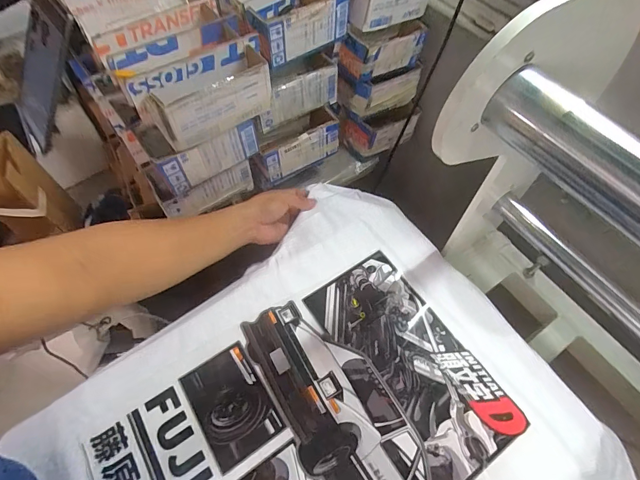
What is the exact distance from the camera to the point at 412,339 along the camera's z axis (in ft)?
1.580

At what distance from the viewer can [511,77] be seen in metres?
0.256

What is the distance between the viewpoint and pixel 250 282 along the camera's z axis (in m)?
0.519

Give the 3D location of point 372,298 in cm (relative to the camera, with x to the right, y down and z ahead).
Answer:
(7.3, 8.2, 51.1)

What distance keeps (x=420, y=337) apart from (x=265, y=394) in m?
0.212

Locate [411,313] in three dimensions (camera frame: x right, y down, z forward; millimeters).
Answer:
(126, 101, 501)

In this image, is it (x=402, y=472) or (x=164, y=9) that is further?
(x=164, y=9)

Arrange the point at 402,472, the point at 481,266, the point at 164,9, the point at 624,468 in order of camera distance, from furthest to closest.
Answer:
the point at 481,266
the point at 164,9
the point at 624,468
the point at 402,472

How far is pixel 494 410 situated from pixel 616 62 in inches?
16.14

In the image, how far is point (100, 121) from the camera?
0.730 meters

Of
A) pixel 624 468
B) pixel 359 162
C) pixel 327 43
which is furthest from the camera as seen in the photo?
pixel 359 162

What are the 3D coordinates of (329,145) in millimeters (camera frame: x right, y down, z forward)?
(18, -181, 696)

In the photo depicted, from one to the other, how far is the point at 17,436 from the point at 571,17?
0.668 metres

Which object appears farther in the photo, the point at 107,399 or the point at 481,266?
the point at 481,266

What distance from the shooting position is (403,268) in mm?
541

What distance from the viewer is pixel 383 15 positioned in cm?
62.4

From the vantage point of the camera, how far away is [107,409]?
43.9 cm

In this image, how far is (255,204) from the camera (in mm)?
560

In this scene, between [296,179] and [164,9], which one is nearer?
[164,9]

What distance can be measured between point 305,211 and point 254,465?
362 mm

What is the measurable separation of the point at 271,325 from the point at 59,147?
1.935 ft

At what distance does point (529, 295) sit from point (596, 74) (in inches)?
16.28

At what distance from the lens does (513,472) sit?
0.407m
